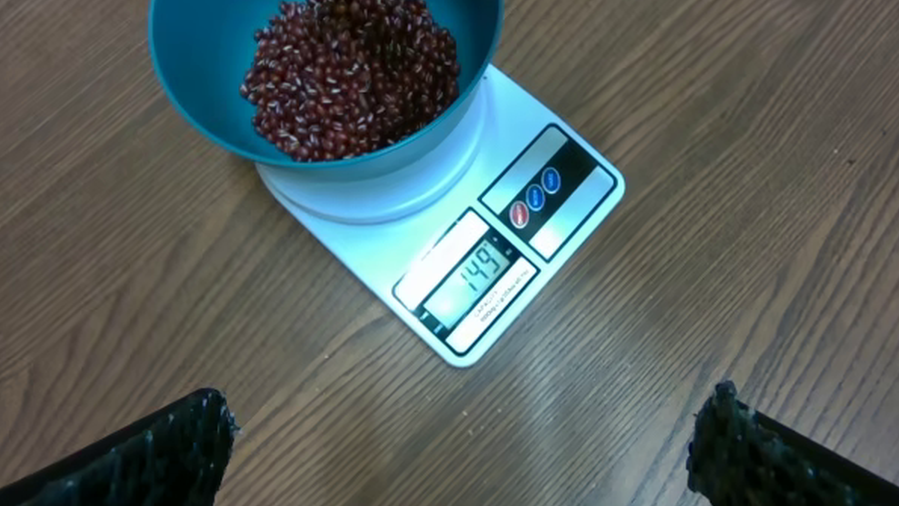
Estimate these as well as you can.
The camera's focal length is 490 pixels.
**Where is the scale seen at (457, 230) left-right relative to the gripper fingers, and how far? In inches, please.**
left 0.3

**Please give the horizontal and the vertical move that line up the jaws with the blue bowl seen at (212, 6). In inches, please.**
left 5.4, up 2.8

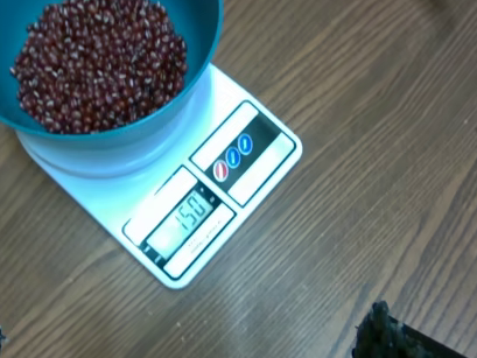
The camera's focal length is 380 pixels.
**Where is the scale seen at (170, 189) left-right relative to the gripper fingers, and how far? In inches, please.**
left 0.4

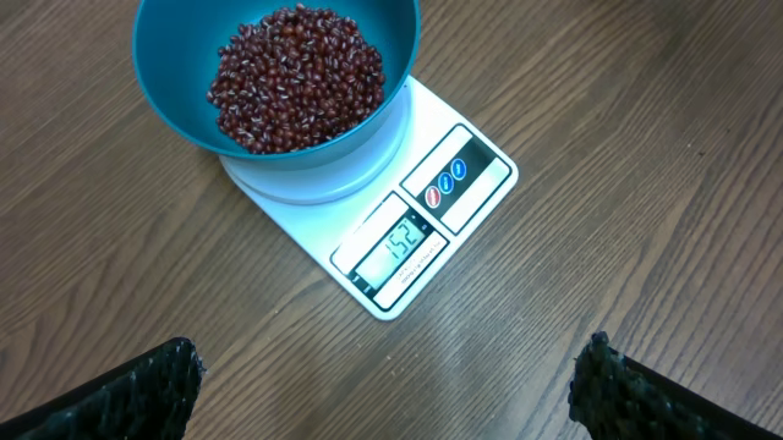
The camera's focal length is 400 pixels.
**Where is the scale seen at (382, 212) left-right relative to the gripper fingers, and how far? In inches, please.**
left 0.3

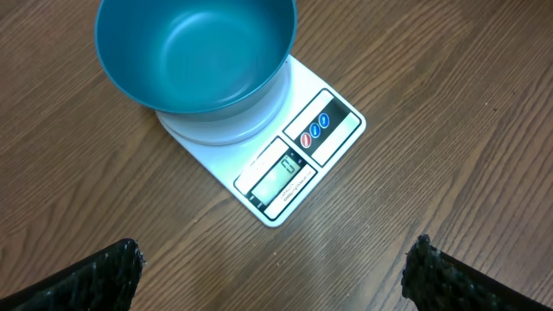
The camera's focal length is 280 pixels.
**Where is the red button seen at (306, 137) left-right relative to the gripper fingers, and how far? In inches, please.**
right 1.2

